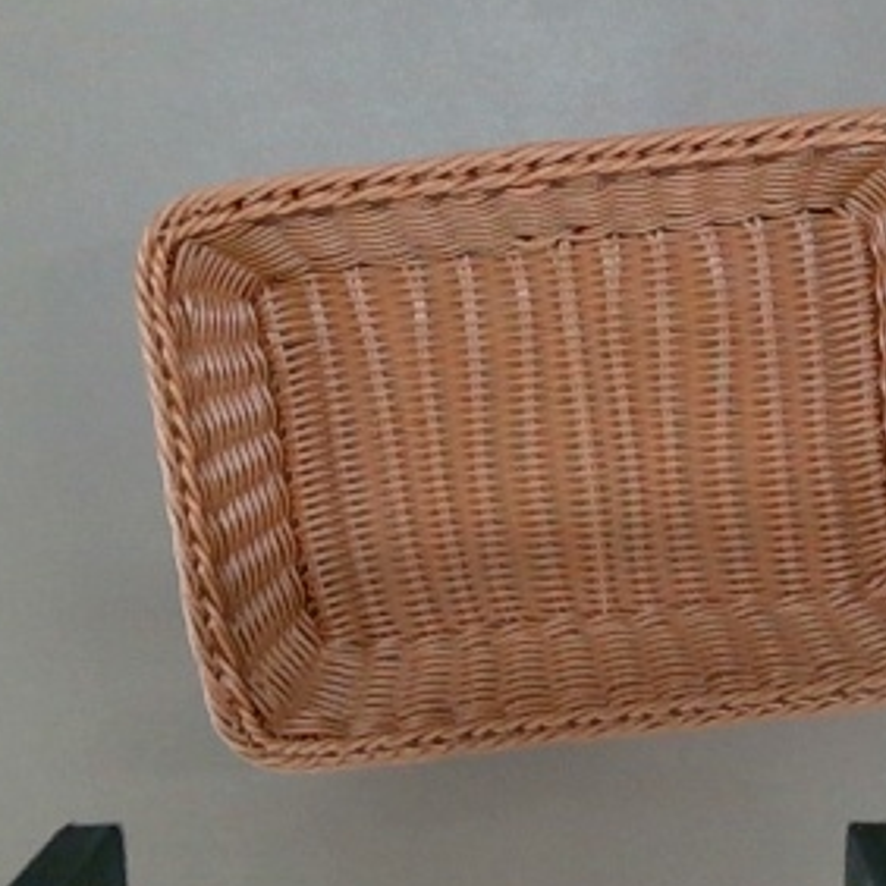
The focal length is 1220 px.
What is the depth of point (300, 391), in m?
0.539
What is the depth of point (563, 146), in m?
0.476
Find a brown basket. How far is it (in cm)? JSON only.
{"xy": [573, 438], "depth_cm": 54.6}
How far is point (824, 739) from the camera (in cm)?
57.4
